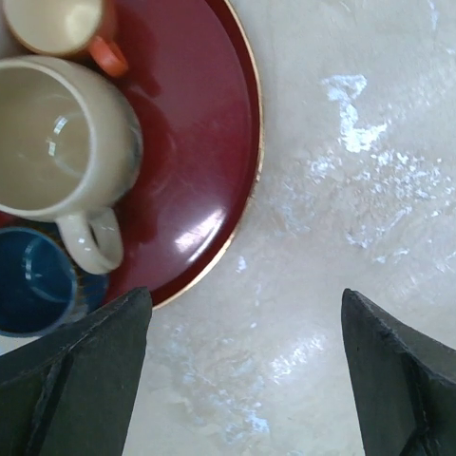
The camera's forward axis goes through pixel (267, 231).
**Determine where the cream mug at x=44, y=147 lies with respect to the gripper's fingertips, reporting x, y, z in mm with camera axes x forward, y right, z down.**
(149, -156, -86)

